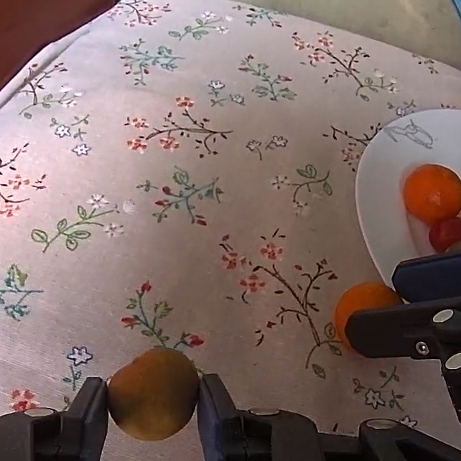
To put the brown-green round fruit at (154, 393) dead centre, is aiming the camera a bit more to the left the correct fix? yes
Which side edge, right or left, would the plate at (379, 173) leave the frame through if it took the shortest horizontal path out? right
